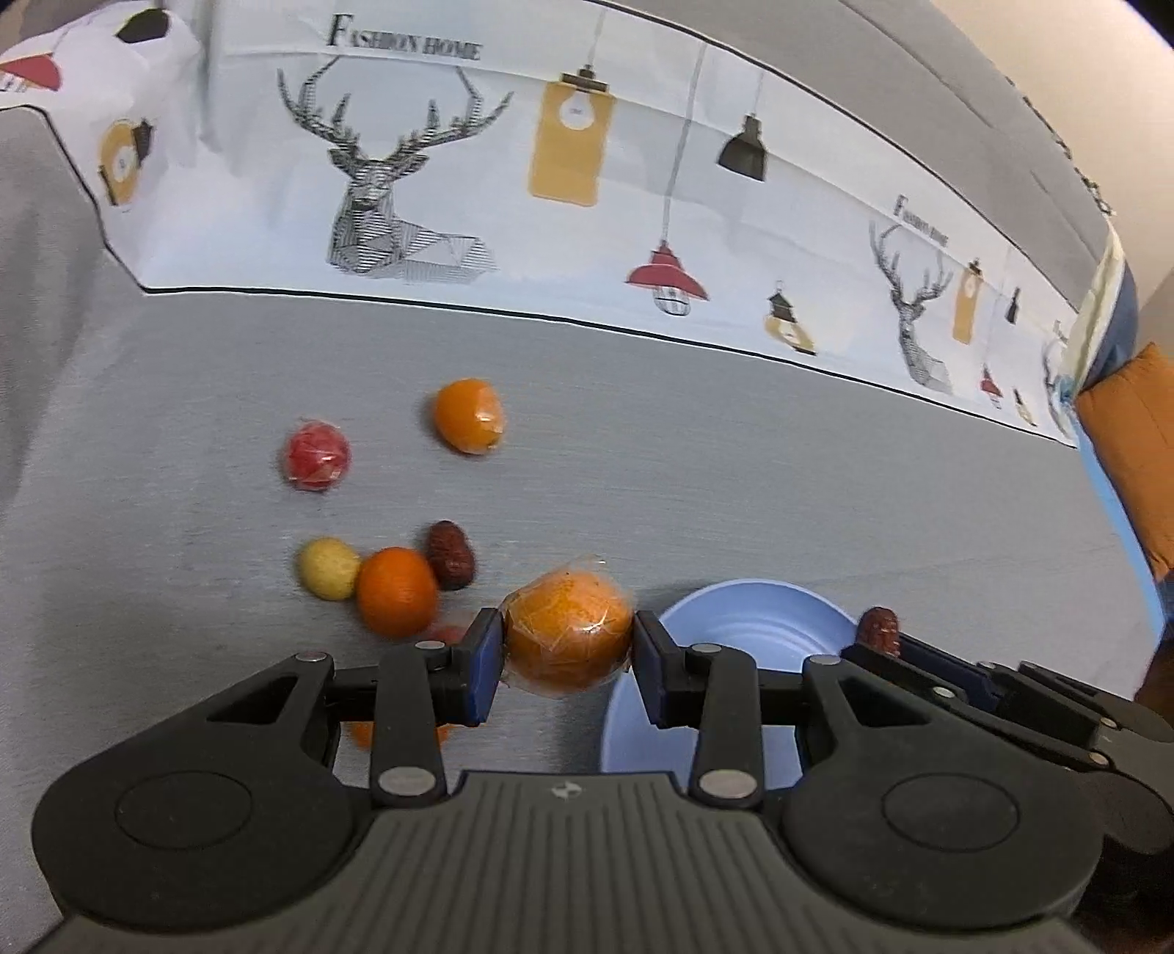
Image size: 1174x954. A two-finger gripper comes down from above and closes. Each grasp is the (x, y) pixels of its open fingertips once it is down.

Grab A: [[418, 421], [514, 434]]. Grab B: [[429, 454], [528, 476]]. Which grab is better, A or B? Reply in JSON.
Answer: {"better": "A", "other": "misses"}

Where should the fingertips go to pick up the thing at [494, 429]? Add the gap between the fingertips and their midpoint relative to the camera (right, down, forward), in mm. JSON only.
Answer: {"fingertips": [[414, 411], [519, 440]], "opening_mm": 59, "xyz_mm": [-56, -34, 286]}

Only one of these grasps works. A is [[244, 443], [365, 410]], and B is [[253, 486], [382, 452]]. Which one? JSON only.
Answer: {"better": "B", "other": "misses"}

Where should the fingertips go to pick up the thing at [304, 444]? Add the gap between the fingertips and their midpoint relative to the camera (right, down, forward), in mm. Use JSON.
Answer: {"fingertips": [[266, 473], [370, 464]], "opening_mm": 52, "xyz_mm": [-121, -10, 241]}

